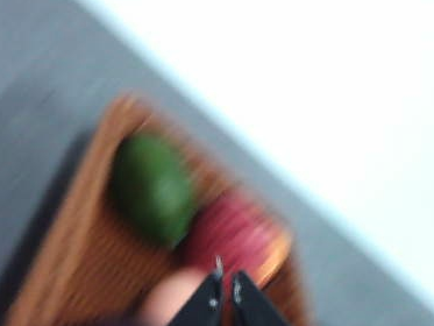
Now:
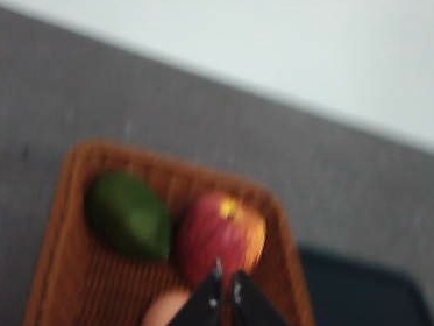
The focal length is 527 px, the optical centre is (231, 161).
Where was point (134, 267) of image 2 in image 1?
[136, 244]
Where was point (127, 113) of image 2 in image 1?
hidden
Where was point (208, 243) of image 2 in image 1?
[233, 238]
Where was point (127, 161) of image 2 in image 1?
[161, 136]
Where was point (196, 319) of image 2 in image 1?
on the gripper
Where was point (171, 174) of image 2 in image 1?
[198, 166]
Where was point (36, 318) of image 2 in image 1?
[70, 223]
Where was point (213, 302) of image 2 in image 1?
on the gripper
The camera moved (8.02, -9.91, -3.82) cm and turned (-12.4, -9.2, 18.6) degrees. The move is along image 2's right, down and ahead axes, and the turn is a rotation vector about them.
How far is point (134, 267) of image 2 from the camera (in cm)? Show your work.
Same point in image 1: (136, 244)
Lens distortion: small
Corrected for the turn = (136, 244) rotated by (12.4, 9.2, -18.6) degrees = (234, 142)
Disparity in y = 142 - 267 = -125 px
Pixels from centre = 142 - 161 = -19 px
Depth = (focal length * move down - pixels from centre * move ahead) / disparity = (527 * (-9.91) - (-19) * (-3.82)) / (-125) = (-5222.57 - 72.58) / (-125) = -5295.15 / (-125) = 42.4 cm
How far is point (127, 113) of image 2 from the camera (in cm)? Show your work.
Same point in image 1: hidden, so can't triangulate
Estimated depth: about 60.2 cm
